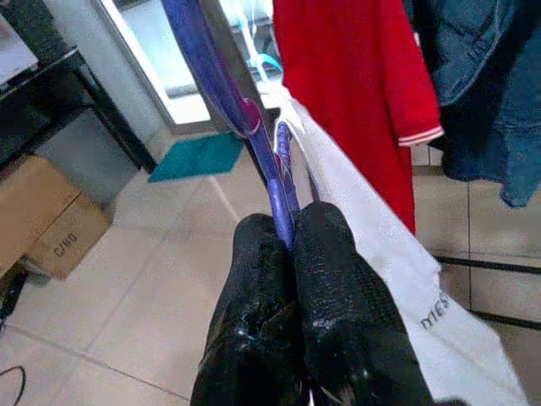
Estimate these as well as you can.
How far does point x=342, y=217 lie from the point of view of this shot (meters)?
0.091 m
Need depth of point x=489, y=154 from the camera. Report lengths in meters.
0.462 m
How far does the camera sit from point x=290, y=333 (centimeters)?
6.2 cm
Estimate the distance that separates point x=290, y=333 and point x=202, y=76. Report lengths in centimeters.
5.0 cm
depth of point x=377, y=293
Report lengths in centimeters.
6.4 cm
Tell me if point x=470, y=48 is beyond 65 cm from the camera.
no
